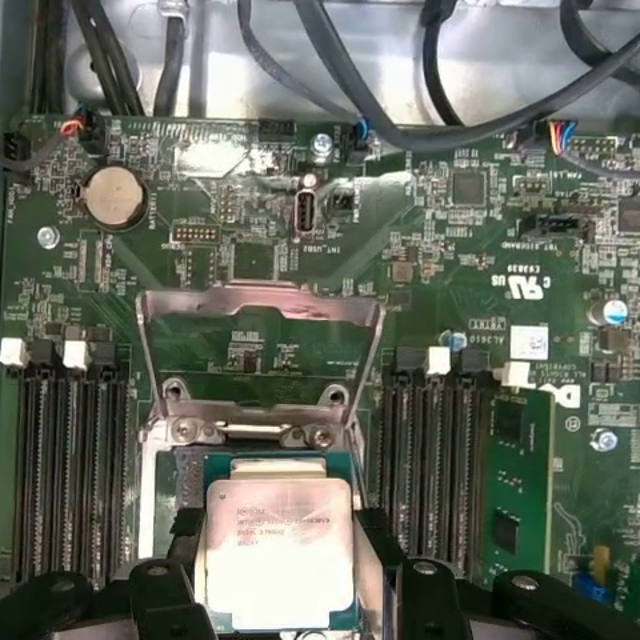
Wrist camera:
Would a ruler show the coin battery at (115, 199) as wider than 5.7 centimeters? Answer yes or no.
No

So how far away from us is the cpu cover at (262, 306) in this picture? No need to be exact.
18 centimeters

